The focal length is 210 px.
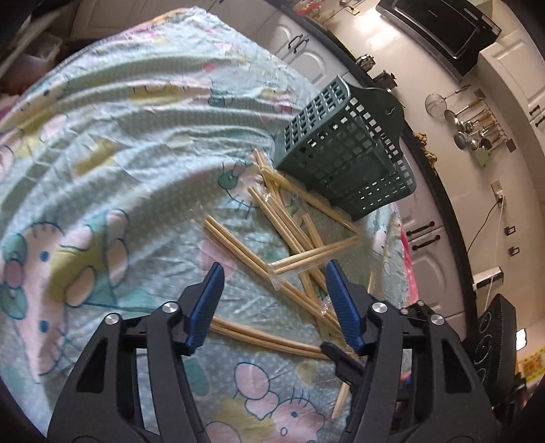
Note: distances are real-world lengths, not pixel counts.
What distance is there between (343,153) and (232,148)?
119mm

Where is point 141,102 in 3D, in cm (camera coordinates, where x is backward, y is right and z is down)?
(-14.8, -12.3, -10.8)

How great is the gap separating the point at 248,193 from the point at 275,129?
13.4 cm

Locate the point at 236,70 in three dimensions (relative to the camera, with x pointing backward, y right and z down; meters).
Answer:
(-0.288, -0.060, -0.247)

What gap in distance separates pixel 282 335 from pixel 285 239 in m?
0.086

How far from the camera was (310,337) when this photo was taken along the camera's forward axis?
167 mm

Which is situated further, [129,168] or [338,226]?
[338,226]

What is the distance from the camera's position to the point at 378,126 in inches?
9.78

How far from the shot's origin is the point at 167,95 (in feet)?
0.564

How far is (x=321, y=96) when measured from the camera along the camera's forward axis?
8.27 inches

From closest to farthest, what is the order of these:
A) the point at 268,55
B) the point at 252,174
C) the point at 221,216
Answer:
the point at 221,216 → the point at 252,174 → the point at 268,55

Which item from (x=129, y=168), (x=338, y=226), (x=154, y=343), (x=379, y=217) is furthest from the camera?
(x=379, y=217)

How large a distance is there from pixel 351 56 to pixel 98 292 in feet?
5.054

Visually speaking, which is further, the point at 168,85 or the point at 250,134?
the point at 250,134

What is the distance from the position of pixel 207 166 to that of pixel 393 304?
36.8 cm

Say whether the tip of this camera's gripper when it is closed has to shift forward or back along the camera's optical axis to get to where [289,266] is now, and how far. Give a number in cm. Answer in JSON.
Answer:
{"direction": "forward", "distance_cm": 2.4}

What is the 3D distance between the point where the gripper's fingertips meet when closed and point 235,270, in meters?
0.035

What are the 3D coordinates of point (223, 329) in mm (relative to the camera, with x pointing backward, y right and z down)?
(-121, -32, 74)

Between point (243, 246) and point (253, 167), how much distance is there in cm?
8.6

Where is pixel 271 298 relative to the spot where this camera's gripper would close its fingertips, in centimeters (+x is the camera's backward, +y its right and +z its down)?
(-3.1, 0.0, 3.1)

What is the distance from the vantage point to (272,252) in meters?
0.182

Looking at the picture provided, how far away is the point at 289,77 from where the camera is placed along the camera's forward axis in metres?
0.436

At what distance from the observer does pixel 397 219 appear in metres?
0.495

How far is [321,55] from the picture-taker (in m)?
0.818

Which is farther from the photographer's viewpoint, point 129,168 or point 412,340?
point 129,168

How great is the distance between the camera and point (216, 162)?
16.6 cm

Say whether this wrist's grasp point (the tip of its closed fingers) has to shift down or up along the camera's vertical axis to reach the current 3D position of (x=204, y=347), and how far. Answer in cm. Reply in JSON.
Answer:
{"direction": "down", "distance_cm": 4.8}
